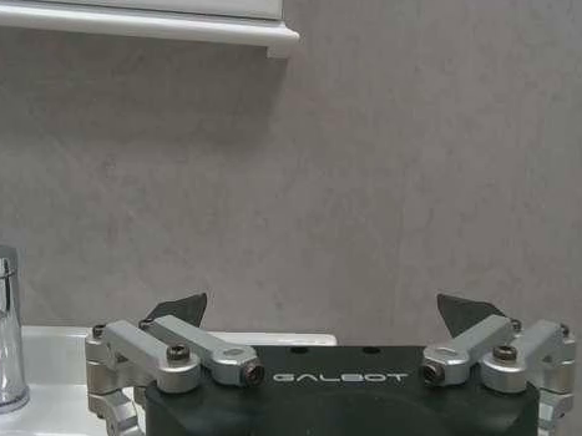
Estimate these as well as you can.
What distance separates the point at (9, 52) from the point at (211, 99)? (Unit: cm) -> It's about 25 centimeters.
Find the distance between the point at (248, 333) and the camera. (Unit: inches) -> 26 inches or so.
